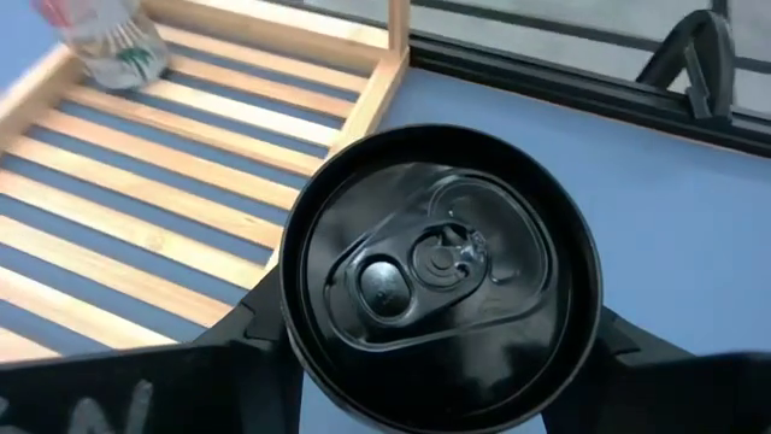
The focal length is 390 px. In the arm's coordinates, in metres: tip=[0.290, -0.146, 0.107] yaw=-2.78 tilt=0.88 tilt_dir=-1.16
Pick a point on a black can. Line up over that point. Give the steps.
Black can: pixel (440, 270)
Spot straight below the gripper: (430, 284)
Offset right in the image ≈ 0.001 m
Offset up in the image ≈ -0.010 m (as if seen from straight overhead; perspective puts the point's pixel above the landing spot)
Image right, in the arm's axes = (cos(yaw), sin(yaw)) = (cos(-2.78), sin(-2.78)) = (-0.935, -0.354)
Image up, in the arm's axes = (-sin(yaw), cos(yaw)) = (0.354, -0.935)
Move = offset right · image right + offset up · image up = 0.001 · (-0.935, -0.354) + (-0.010) · (0.354, -0.935) = (-0.004, 0.009) m
Target = tip + move = (0.290, -0.146) + (-0.004, 0.009) = (0.286, -0.137) m
Distance to move = √((-0.004)² + 0.009²) = 0.010 m
Lined up to begin with (within 0.02 m)? 0.010 < 0.02, so yes
